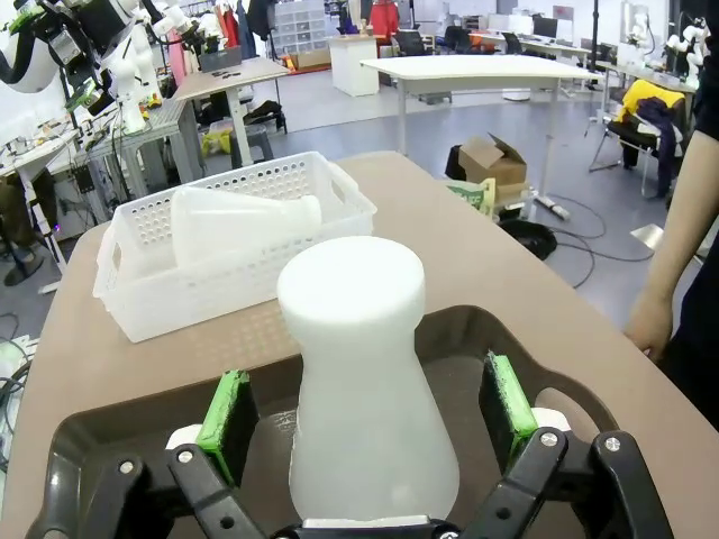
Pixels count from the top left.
Question: Work out how far the spot at pixel (x=436, y=111) is from the camera's viewpoint.
Answer: 4.13 metres

Question: Give me the direct distance from the spot at pixel (x=586, y=135) to the spot at pixel (x=307, y=81).
Answer: 4.32 metres

Question: Check if the spot at pixel (x=676, y=238) is closer to camera than the spot at pixel (x=586, y=135). Return a boolean.
Answer: True

Question: Guess how far the spot at pixel (x=307, y=81) is from the lens.
Answer: 5.90 metres

